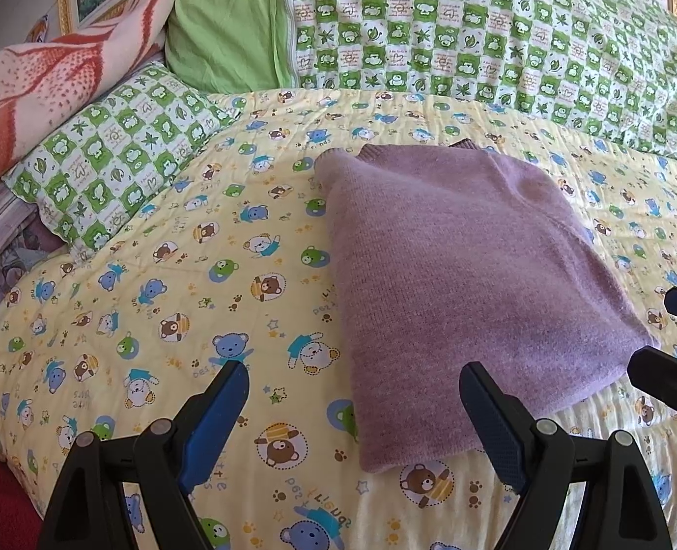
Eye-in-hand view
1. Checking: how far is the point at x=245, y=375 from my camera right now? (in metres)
0.107m
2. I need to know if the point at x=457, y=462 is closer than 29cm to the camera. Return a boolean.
true
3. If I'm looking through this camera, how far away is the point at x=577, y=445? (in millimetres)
56mm
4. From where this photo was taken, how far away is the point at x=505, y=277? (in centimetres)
15.7cm
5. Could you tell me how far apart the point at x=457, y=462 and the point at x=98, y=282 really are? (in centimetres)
34.9cm
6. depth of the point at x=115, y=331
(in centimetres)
20.7cm
